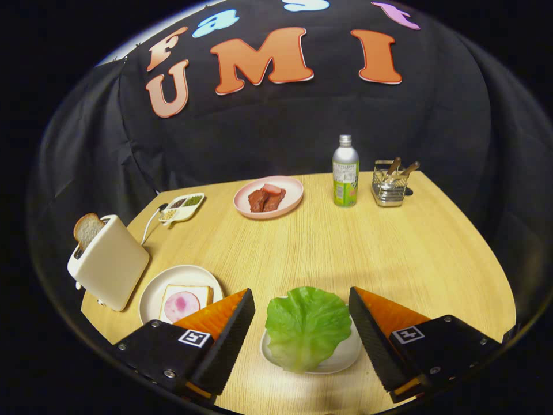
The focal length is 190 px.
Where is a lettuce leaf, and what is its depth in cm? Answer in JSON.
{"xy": [307, 323], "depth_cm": 16.0}
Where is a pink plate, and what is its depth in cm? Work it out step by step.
Pixel: (284, 182)
Opposite edges: (234, 205), (303, 189)
Span in the image = sqrt((303 - 234)**2 + (205 - 189)**2) = 71 px
Physical span ~ 20.3 cm
Distance = focal length * physical span / span in the image = 190 * 20.3 / 71 = 54.3 cm
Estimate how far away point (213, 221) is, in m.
0.489
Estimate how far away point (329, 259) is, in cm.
33.8
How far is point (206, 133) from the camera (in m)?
0.666
